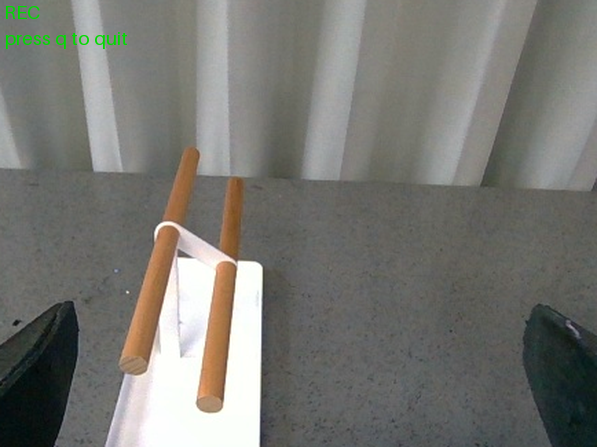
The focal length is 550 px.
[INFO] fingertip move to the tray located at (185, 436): Left 5.2 centimeters / down 26.0 centimeters / forward 17.5 centimeters
